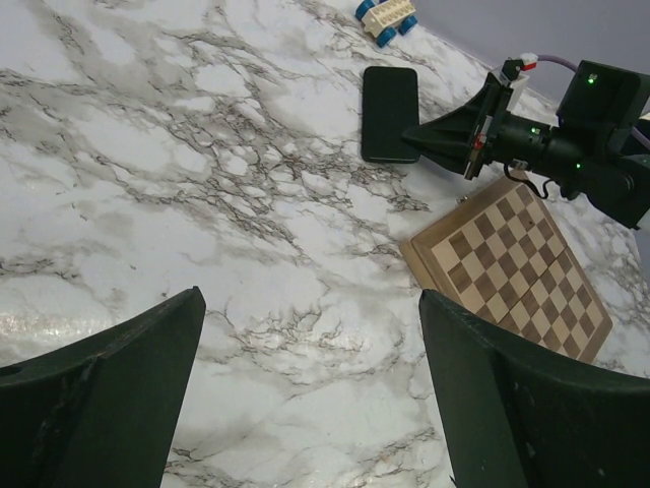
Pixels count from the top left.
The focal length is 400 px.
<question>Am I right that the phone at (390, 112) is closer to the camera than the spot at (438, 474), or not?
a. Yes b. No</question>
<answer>b</answer>
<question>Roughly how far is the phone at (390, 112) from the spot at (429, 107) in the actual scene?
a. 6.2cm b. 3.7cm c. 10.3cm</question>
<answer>c</answer>
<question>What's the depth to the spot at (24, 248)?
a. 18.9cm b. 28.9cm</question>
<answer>b</answer>
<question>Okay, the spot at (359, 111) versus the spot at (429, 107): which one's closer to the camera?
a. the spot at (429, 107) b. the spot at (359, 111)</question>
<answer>b</answer>
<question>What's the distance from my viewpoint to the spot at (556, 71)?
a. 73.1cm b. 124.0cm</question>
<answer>a</answer>
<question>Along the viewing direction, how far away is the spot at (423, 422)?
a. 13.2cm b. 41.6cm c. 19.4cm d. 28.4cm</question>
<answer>b</answer>
